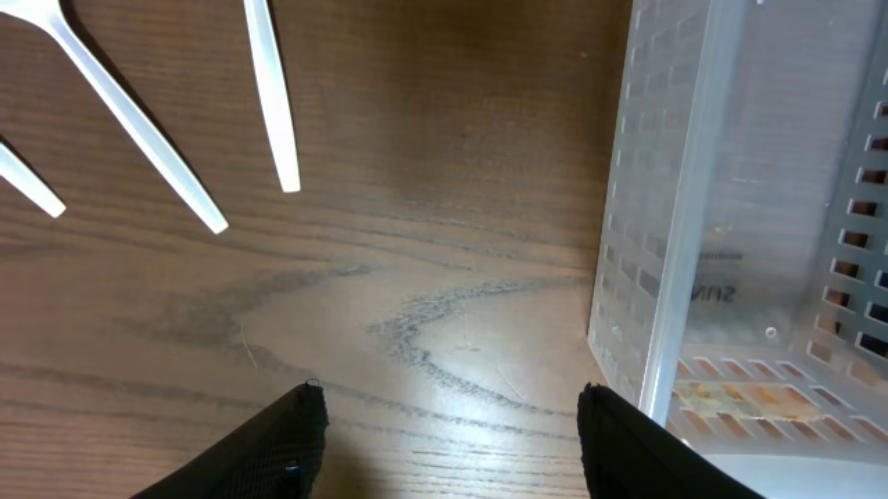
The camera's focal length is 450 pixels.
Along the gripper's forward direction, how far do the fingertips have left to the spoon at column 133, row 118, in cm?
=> I'd say 12.6cm.
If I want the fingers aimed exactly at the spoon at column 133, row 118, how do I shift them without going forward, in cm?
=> Adjust 13.4cm left and 3.9cm up.
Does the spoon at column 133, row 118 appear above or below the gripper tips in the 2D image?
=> The spoon at column 133, row 118 appears above the gripper tips in the 2D image.
